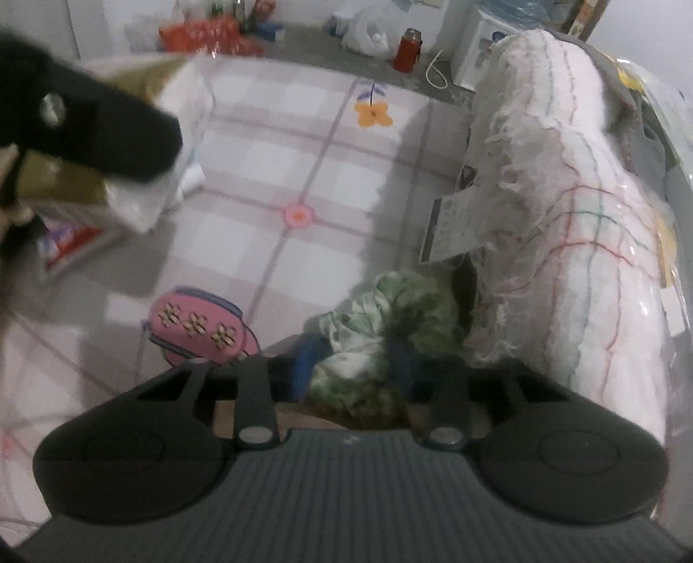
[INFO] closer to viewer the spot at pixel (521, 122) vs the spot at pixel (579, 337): The spot at pixel (579, 337)
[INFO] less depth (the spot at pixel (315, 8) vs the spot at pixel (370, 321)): The spot at pixel (370, 321)
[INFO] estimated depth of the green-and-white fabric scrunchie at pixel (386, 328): 13.6 centimeters
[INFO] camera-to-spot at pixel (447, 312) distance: 13.6 centimeters
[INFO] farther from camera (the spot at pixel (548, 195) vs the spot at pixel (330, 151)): The spot at pixel (330, 151)
